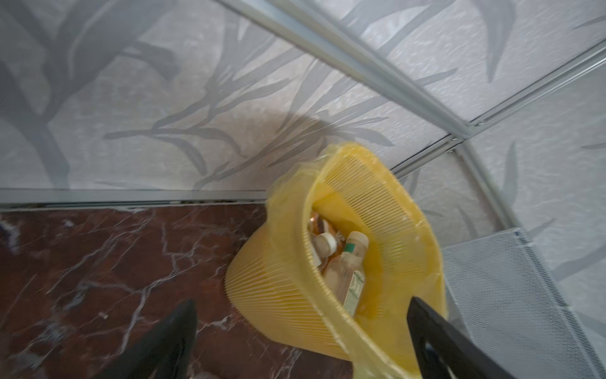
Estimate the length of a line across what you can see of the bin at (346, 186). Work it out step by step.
True span ≈ 26.9 cm
Opposite edges: (266, 220), (445, 301)
Apparent span = sqrt((445 - 266)^2 + (301 - 220)^2) = 196 px
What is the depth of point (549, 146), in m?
0.492
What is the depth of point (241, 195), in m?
0.535
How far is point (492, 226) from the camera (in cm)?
56.3
